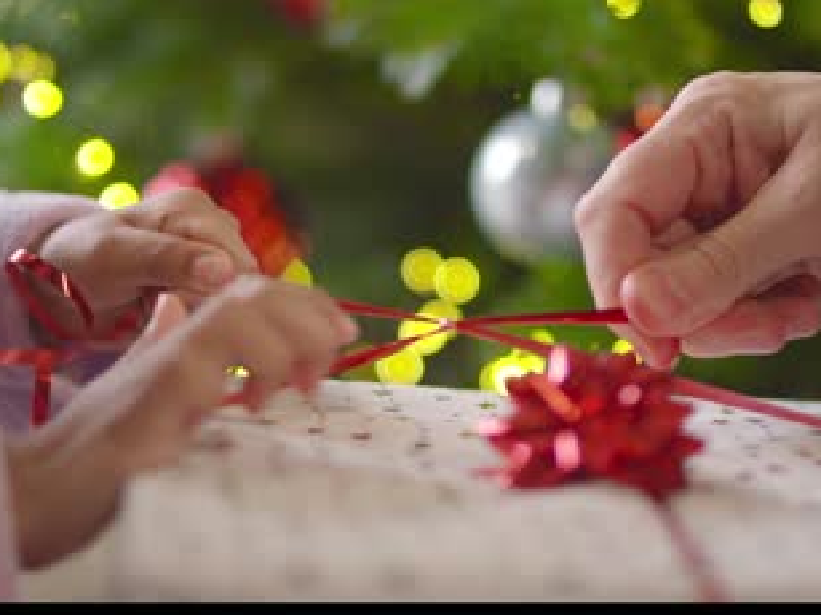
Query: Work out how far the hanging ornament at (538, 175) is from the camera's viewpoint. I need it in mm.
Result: 835
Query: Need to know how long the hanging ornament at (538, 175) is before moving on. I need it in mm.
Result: 75
